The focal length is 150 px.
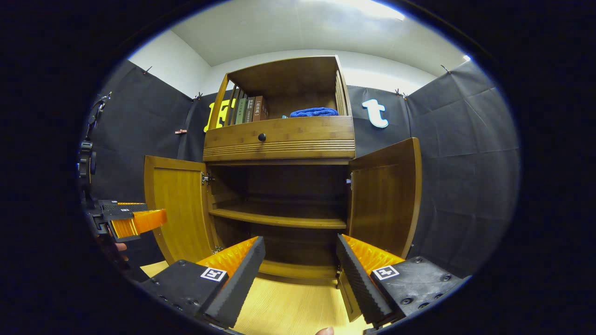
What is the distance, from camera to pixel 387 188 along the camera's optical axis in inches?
7.88

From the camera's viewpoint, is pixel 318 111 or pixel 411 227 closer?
pixel 411 227

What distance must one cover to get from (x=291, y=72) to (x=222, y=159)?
59.6 centimetres

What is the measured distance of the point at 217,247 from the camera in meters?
0.52

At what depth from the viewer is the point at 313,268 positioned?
20.17 inches

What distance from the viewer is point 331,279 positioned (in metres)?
0.43

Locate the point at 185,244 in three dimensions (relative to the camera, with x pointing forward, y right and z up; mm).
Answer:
(351, -403, -295)

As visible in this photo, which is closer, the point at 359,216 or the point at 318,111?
the point at 359,216

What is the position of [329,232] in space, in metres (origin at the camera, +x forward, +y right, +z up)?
(0.765, 0.174, -0.392)

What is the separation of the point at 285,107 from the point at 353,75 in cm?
82.2

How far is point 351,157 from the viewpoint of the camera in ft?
1.34

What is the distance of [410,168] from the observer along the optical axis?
14.2 centimetres

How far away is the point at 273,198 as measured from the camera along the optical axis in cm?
84.6

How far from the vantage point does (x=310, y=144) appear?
16.96 inches

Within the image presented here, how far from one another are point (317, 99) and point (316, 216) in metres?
0.76

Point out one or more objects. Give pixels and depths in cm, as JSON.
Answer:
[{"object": "wooden shoe cabinet", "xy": [279, 137], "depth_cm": 45.0}, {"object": "folded blue cloth", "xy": [314, 112], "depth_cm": 51.6}]

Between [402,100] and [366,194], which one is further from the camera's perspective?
[402,100]

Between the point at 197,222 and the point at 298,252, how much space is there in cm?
50.8
